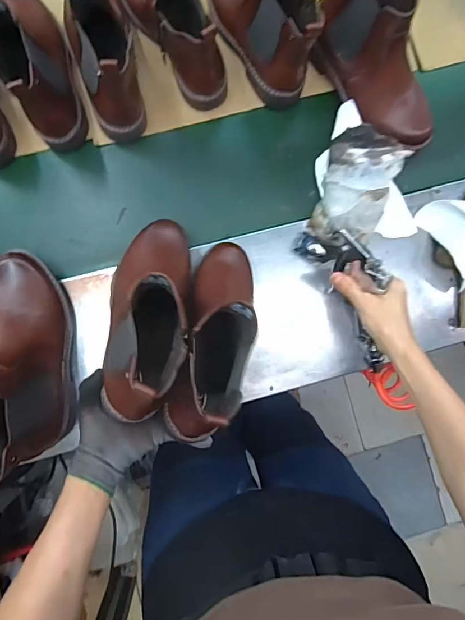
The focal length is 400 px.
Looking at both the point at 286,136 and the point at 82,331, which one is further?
the point at 286,136

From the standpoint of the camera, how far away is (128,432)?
0.48 m

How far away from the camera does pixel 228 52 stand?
0.58 m

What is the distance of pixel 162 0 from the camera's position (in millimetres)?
489

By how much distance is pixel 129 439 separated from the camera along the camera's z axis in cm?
47.5

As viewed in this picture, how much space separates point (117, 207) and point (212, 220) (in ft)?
0.47

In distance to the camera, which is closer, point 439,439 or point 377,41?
point 439,439

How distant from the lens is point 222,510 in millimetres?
485

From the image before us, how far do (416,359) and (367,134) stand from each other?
278 millimetres

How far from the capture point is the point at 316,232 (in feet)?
1.86

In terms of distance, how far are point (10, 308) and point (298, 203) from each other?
1.380 feet

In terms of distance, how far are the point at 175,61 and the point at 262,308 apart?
36.4 cm

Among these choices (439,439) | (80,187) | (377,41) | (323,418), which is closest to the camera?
(439,439)

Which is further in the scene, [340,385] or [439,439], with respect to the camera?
[340,385]

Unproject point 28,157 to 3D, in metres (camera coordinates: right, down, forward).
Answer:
(-0.309, -0.231, 0.588)

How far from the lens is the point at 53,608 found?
1.238ft

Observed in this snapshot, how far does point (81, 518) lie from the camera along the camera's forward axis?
430mm

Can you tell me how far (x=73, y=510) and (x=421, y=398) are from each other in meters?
0.39

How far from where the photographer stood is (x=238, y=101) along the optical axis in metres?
0.60

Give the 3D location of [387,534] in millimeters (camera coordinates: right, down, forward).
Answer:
(174, 250, 476)

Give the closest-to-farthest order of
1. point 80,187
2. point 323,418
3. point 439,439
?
point 439,439, point 80,187, point 323,418

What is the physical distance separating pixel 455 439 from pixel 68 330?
0.47 metres

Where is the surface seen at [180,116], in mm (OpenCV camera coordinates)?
(-80, -297, 597)
